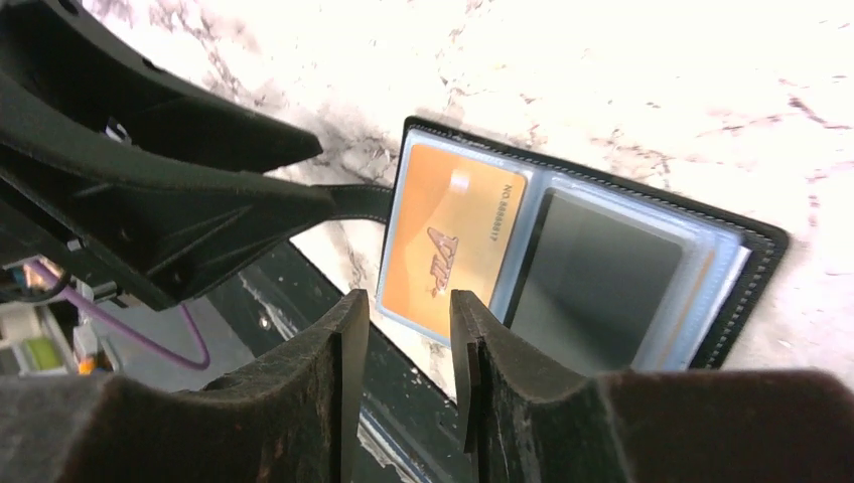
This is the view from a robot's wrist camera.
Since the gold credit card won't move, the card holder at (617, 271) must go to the left in the image to meet it.
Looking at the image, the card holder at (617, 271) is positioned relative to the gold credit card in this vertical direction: down.
